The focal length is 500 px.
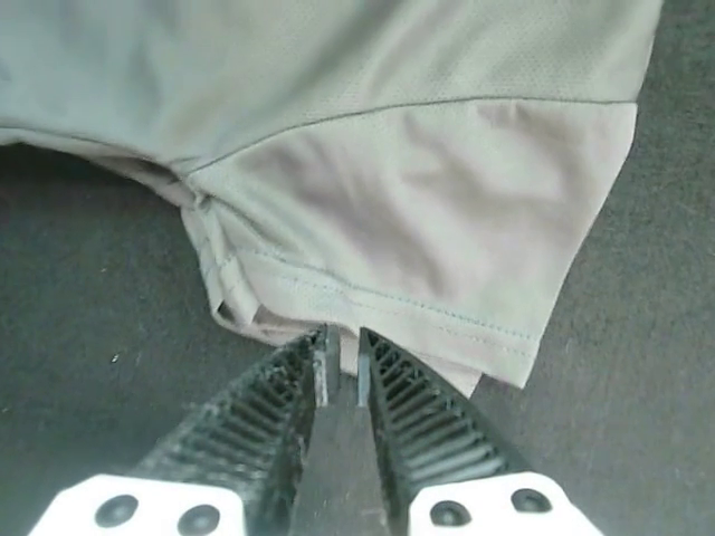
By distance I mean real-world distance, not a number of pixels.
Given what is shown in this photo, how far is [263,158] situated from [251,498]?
10.4 centimetres

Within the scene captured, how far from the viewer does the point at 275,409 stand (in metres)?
0.101

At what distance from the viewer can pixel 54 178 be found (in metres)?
0.174

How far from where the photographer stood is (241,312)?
16.2 centimetres

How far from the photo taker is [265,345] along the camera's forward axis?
0.625 feet

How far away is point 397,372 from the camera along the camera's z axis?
114 millimetres

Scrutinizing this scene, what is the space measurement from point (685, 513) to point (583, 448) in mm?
59

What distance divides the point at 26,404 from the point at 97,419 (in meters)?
0.027

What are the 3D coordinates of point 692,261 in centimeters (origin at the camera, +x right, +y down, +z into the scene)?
(12.0, -0.2, 18.8)

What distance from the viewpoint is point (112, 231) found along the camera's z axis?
178 mm

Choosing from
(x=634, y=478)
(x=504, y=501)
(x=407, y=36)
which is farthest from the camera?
(x=634, y=478)

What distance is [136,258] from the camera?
181 mm

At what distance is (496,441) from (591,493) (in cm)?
15.1

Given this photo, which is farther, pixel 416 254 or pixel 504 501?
pixel 416 254

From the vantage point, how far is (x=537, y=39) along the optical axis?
155mm

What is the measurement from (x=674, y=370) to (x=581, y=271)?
0.188ft

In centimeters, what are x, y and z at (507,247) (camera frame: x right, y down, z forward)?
(4.7, -0.7, 16.9)

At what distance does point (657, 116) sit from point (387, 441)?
153 millimetres

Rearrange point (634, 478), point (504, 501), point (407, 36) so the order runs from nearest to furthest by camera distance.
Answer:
point (504, 501) < point (407, 36) < point (634, 478)

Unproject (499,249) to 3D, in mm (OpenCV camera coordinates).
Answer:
(44, -6, 169)

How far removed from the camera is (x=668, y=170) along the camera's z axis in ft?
0.590

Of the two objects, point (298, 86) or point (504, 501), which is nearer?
point (504, 501)
